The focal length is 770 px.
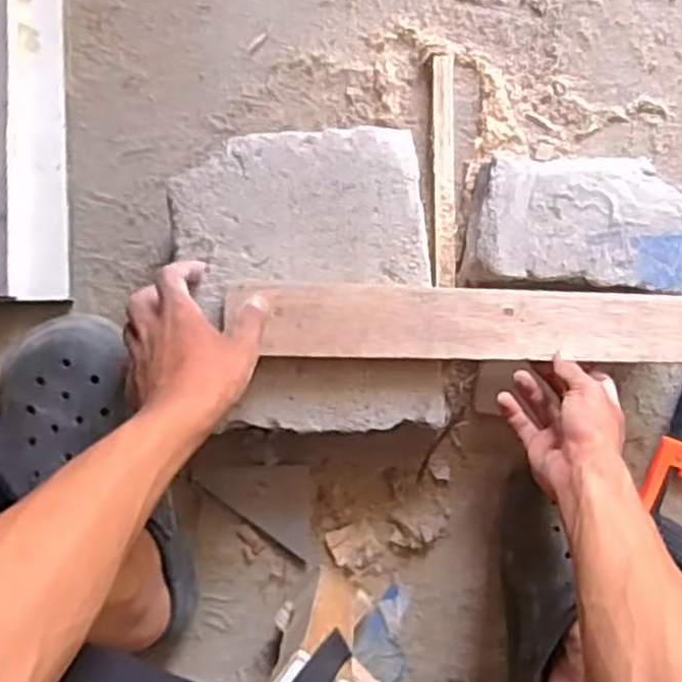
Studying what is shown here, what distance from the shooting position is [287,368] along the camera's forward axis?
0.632 m

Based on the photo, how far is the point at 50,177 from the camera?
68.8 centimetres

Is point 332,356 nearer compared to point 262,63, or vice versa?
point 332,356

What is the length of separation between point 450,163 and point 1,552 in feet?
1.559

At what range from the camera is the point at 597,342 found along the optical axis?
60.8 cm

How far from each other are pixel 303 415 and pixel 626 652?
332 millimetres

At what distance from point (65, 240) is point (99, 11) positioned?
0.652 ft

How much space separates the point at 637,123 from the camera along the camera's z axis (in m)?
0.686

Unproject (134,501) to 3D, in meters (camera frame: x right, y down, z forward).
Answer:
(-0.103, 0.083, 0.434)

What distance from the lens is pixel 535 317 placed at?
2.017ft

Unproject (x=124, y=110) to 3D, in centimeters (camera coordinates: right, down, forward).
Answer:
(-17.8, -19.9, 70.4)

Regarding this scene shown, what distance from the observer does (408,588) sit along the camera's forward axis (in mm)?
707

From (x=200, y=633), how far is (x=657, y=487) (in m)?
0.428

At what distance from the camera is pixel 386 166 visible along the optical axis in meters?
0.628

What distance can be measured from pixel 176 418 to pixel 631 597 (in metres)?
0.284

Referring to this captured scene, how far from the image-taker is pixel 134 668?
44.7 cm

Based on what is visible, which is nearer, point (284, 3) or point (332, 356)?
point (332, 356)

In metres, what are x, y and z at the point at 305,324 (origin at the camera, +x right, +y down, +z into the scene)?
(-0.023, -0.014, 0.625)

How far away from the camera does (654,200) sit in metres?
0.616

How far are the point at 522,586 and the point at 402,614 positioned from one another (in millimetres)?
132

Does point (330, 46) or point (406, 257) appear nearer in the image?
point (406, 257)
